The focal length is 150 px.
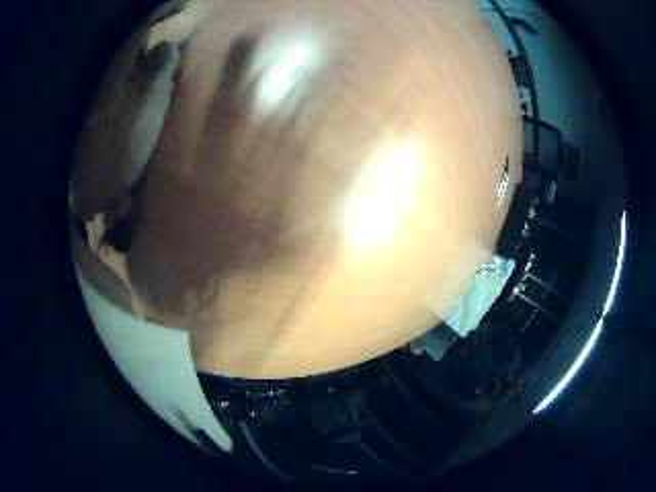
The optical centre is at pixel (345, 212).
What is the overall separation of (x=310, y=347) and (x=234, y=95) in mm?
296

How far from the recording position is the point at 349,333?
0.672ft

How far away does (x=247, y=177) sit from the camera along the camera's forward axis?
0.081m

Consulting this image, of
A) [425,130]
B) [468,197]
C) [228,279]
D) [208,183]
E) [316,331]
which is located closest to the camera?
[208,183]

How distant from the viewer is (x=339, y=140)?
99 millimetres

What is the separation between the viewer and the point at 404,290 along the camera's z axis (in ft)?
0.742

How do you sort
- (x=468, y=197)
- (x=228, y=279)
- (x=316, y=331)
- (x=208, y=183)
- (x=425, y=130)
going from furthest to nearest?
(x=468, y=197), (x=316, y=331), (x=425, y=130), (x=228, y=279), (x=208, y=183)

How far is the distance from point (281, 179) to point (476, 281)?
36.98 inches

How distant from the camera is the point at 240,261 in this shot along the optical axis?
0.095m

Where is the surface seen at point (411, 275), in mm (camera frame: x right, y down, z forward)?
(100, 101, 216)

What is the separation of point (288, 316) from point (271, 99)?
189mm

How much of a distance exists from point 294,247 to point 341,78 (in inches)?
4.92

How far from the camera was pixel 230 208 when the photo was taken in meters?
0.082

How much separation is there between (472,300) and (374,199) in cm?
88.4

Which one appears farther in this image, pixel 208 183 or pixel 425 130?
pixel 425 130

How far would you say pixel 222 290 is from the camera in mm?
94

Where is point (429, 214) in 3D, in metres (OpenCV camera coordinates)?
(0.104, 0.005, 0.179)

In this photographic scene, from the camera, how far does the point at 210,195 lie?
0.073 m

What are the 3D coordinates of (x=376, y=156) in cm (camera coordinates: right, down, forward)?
(2.3, -4.2, 11.6)

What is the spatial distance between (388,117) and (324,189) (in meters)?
0.077

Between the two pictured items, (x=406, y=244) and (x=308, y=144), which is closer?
(x=308, y=144)

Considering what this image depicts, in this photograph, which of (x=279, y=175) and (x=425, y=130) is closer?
(x=279, y=175)

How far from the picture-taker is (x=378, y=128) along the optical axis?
10.8cm
